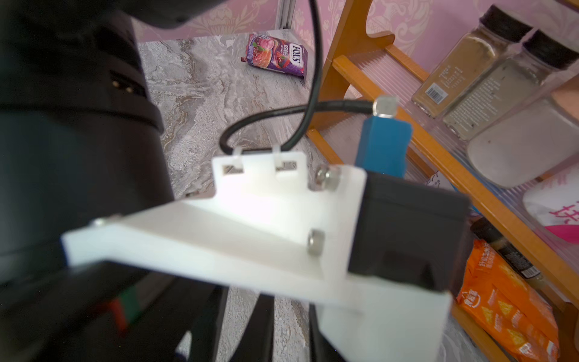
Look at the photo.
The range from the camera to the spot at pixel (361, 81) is 267 millimeters.
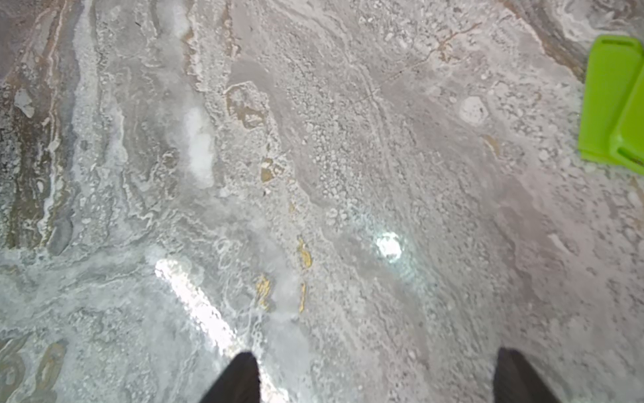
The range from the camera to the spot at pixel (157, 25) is 206 millimeters.
